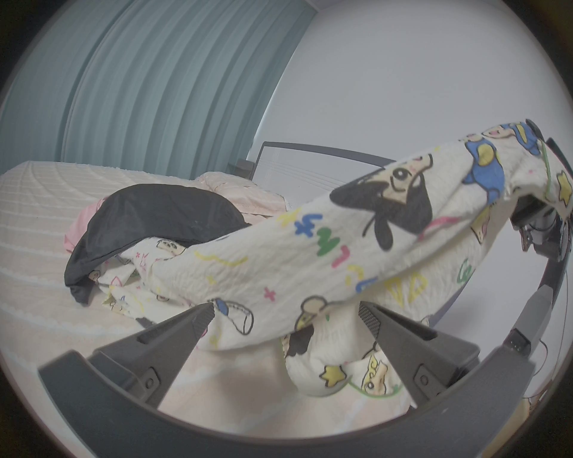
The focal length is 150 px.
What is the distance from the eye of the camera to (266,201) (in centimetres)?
79.9

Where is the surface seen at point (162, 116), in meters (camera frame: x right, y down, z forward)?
(-0.963, -0.886, 0.840)

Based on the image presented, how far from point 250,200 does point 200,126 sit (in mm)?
984

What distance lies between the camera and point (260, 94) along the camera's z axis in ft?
4.073

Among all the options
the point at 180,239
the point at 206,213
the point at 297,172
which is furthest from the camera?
the point at 297,172

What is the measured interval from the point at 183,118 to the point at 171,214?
1.222m

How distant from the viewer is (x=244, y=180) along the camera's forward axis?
1.149 m

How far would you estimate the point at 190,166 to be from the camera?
1191mm

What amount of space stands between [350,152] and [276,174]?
537mm

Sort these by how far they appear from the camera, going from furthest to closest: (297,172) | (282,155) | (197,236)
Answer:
(282,155) → (297,172) → (197,236)

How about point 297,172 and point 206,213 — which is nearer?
point 206,213

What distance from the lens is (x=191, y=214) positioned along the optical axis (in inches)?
14.25

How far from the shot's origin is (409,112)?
427mm

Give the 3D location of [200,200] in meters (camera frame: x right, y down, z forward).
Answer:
(-0.255, -0.084, 0.423)

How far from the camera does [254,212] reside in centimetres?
75.8

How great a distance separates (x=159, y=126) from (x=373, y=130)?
57.69 inches

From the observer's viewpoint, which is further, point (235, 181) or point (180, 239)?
point (235, 181)

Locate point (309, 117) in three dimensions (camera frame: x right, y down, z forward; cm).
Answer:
(15.8, -72.2, 86.3)

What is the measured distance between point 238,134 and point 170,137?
2.111ft

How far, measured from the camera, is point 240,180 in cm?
105.6

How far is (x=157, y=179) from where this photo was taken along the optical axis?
0.703 meters

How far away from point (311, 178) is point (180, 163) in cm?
113.3
